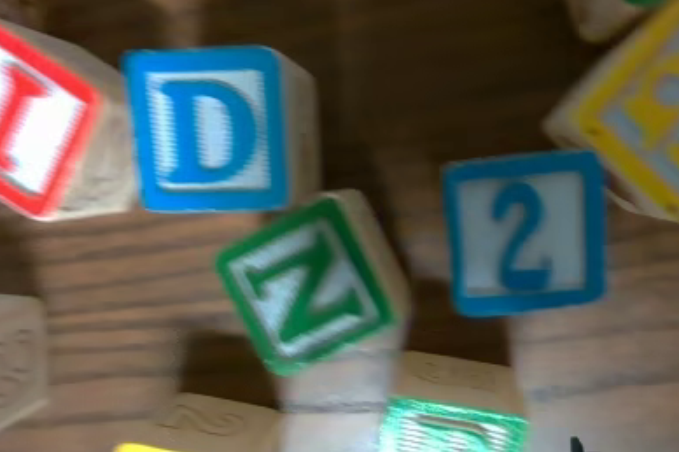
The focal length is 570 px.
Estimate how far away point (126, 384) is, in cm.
15.5
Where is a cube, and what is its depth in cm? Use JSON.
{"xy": [525, 202], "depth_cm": 10.7}
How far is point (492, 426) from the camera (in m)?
0.118
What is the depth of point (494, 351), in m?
0.146
